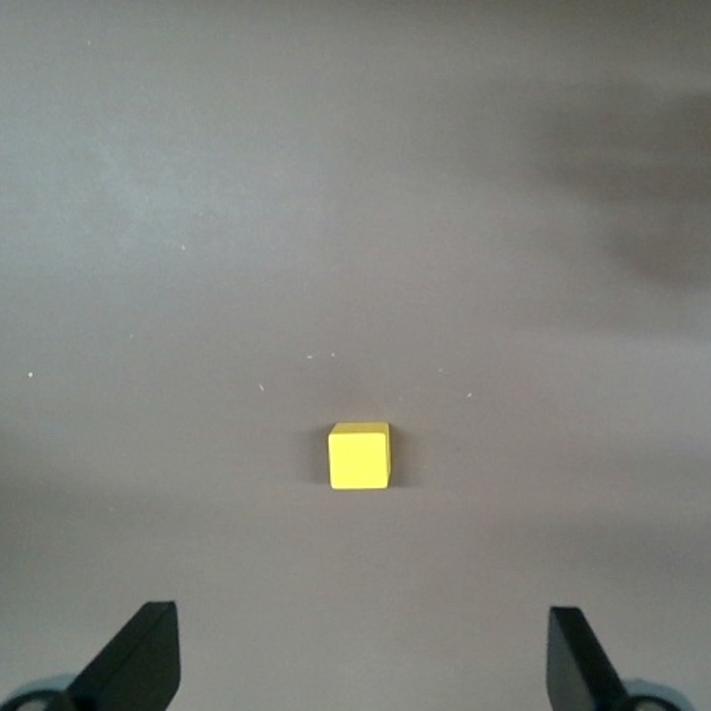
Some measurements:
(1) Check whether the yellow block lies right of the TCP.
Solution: No
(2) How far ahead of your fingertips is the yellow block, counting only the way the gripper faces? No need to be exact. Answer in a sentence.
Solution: The forward distance from the fingertips along the gripper's pointing direction to the yellow block is 38 centimeters.
